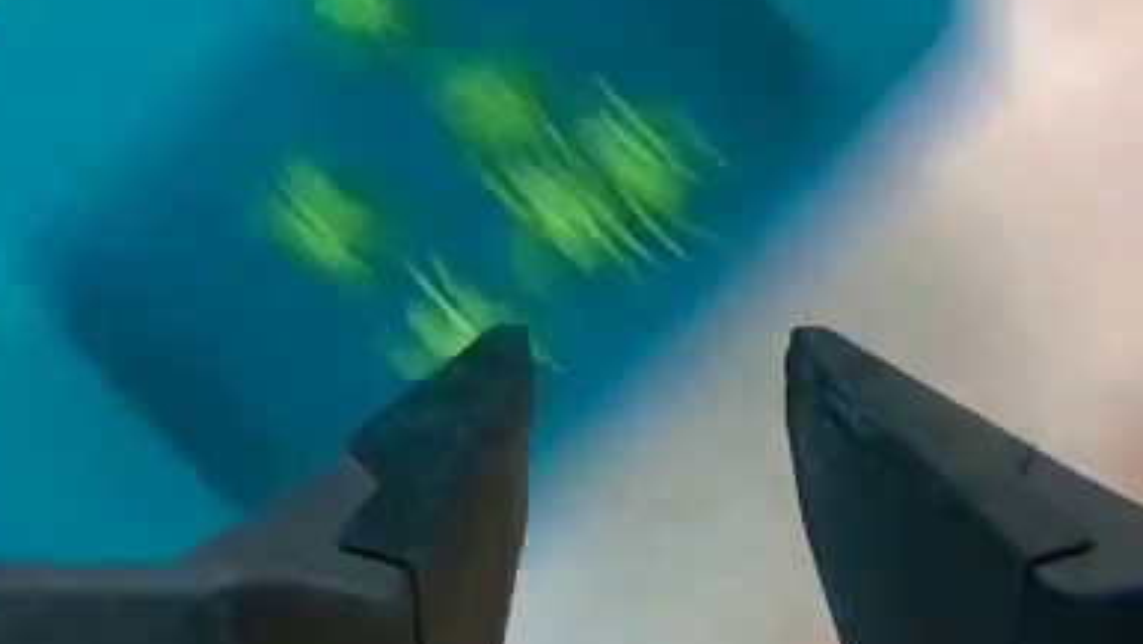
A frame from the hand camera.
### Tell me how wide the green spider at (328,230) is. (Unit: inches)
Probably around 0.7in.

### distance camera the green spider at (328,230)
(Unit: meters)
I'd estimate 0.216m.

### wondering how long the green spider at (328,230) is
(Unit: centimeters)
2.9cm.

